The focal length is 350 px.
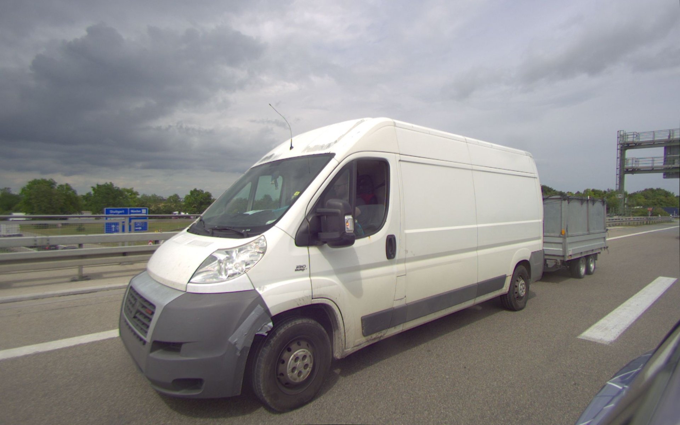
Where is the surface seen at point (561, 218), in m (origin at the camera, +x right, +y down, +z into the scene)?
(4.57, 0.20, 7.12)

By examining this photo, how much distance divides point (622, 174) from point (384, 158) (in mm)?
51201

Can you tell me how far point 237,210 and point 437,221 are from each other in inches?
90.0

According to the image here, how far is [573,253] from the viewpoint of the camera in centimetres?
716

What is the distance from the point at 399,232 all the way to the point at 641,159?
5167cm

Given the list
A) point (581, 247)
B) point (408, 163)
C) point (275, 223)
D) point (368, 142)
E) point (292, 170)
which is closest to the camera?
point (275, 223)

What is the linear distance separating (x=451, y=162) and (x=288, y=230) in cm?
220

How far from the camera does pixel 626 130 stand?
4127 cm

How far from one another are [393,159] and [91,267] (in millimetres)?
7334

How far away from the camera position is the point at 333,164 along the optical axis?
121 inches

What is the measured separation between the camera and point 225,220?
4.16 meters

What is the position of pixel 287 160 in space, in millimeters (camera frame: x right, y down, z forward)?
(-595, -564, 4311)

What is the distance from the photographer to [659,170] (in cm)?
3998

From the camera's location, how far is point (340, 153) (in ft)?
11.3

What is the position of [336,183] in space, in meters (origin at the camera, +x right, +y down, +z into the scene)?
(0.01, -0.21, 3.09)

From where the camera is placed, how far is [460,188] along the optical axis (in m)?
4.18

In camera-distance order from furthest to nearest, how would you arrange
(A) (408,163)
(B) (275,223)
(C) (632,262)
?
(C) (632,262) > (A) (408,163) > (B) (275,223)

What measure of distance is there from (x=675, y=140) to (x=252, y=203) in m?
52.4

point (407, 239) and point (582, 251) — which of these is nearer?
point (407, 239)

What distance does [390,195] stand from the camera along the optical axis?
3.81 metres

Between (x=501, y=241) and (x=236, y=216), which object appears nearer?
(x=236, y=216)

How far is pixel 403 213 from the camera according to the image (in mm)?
3427

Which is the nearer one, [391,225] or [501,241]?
[391,225]
